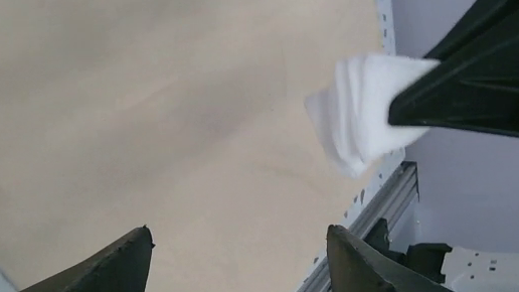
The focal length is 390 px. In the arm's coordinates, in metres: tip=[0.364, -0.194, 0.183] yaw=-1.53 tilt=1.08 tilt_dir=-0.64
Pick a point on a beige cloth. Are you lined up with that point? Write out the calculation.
Beige cloth: pixel (128, 64)
Going straight down, the gripper lands at: (49, 185)
Offset right in the image ≈ 0.061 m
Offset up in the image ≈ 0.086 m
Image right, in the arm's axes = (cos(yaw), sin(yaw)) = (cos(-1.53), sin(-1.53)) = (0.041, -0.999)
Image up, in the arm's axes = (-sin(yaw), cos(yaw)) = (0.999, 0.041)
Move = offset right × image right + offset up × image up = 0.061 × (0.041, -0.999) + 0.086 × (0.999, 0.041) = (0.088, -0.057) m
Goal = tip + move = (0.364, -0.194) + (0.088, -0.057) = (0.452, -0.251) m
Distance to move = √(0.088² + (-0.057)²) = 0.105 m
Lined up (within 0.02 m)? 0.105 ≥ 0.02, so no
